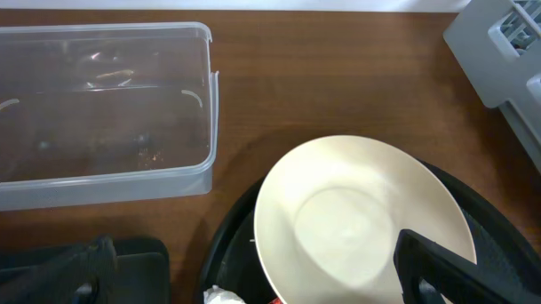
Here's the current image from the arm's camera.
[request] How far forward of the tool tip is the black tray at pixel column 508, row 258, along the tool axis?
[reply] 0.157m
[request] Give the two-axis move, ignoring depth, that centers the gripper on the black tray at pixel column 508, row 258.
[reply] right by 0.277m / down by 0.178m
